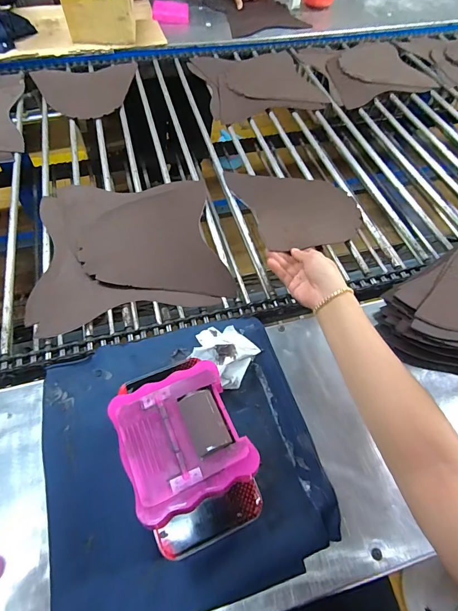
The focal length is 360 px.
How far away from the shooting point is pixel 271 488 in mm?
415

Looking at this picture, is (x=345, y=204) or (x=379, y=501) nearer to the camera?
(x=379, y=501)

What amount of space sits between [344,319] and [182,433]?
243 mm

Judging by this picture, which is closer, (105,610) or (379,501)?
(105,610)

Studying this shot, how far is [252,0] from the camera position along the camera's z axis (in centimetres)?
111.9

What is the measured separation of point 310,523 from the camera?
1.298 ft

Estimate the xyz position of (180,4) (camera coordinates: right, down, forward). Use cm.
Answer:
(-15.1, -93.0, 105.3)

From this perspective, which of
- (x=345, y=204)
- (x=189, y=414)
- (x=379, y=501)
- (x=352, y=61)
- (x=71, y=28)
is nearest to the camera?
(x=189, y=414)

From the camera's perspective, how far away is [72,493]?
394mm

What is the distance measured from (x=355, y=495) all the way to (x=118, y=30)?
3.708 feet

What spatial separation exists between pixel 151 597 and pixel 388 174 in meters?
0.785

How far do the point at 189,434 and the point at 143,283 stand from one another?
30.4cm

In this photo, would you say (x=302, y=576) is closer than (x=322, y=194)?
Yes

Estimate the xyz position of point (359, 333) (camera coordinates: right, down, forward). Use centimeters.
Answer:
(15.4, 3.1, 43.4)

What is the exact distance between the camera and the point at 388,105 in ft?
2.834

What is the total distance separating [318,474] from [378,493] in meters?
0.073

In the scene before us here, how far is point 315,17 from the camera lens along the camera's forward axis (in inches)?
44.83

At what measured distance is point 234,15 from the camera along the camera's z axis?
105.7cm

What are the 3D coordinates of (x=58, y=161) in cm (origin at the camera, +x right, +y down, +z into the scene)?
(-35.6, -30.1, 72.2)

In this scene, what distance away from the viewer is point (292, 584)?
0.381 metres

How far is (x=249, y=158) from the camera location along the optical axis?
0.755 meters

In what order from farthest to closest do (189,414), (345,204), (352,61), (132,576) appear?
(352,61)
(345,204)
(132,576)
(189,414)

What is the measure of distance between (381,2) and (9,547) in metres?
1.732
